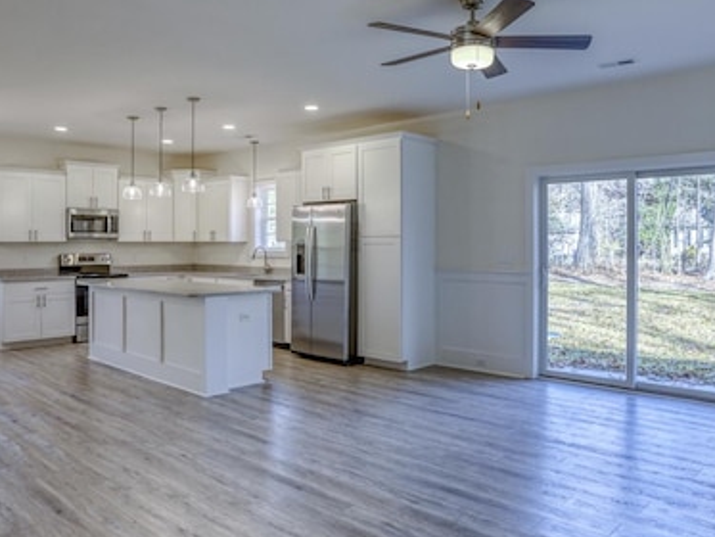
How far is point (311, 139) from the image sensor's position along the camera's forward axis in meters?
8.01

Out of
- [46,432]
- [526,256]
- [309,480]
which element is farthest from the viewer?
[526,256]

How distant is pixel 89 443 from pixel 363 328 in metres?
3.31

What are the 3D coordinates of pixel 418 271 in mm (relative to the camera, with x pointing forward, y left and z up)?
(6497, -652, -26)

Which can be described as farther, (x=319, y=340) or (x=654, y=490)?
(x=319, y=340)

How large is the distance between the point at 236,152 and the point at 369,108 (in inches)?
135

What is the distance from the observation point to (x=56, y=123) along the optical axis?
6.84m

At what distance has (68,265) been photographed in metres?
8.27

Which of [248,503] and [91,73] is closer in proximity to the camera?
[248,503]

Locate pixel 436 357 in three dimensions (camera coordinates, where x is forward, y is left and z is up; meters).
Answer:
(6.73, -0.86, -0.99)

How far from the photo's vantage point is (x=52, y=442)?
3.98m

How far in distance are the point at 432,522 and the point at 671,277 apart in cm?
357

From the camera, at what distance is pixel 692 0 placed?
3.54 meters

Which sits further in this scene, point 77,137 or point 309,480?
point 77,137

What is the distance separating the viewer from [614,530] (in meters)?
2.91

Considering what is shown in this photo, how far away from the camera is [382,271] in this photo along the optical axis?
6.45 metres

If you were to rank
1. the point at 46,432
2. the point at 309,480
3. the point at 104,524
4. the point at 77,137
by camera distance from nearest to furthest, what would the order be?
the point at 104,524, the point at 309,480, the point at 46,432, the point at 77,137

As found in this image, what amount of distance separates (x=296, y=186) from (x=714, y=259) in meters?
4.65

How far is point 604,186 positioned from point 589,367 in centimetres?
172

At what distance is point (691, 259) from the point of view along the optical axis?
525 centimetres

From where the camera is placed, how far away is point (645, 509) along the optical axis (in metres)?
3.13

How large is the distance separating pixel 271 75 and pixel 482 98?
216 cm

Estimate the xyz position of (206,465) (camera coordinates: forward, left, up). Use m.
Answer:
(3.64, 0.93, -1.19)
